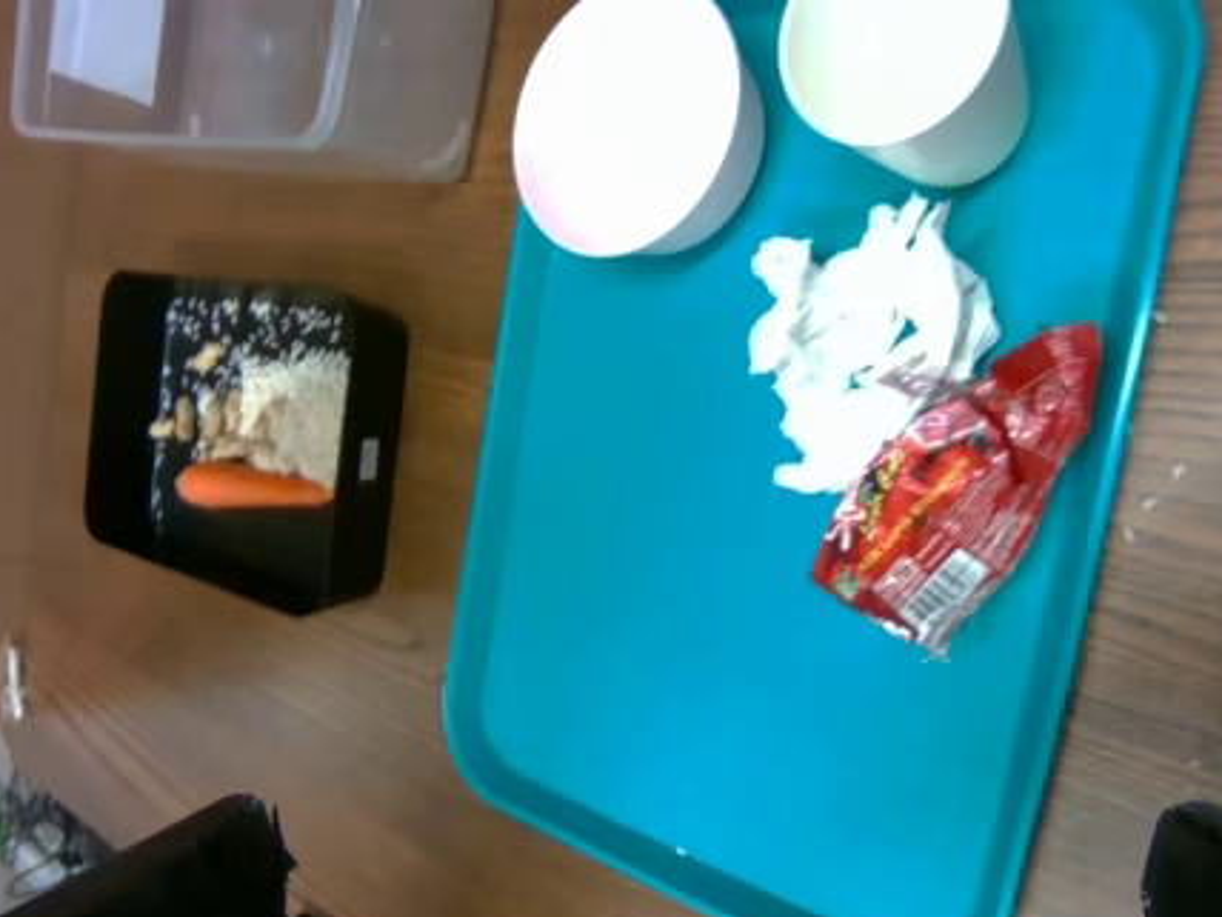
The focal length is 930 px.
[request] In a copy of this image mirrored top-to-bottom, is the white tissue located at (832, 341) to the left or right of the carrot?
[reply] right
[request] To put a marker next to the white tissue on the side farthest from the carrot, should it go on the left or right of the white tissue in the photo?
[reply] right
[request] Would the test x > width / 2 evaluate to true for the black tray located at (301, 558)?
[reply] no
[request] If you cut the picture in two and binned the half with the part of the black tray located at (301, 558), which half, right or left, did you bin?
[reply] left
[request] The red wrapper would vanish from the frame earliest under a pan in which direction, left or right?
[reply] left
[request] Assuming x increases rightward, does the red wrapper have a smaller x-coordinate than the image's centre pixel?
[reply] no
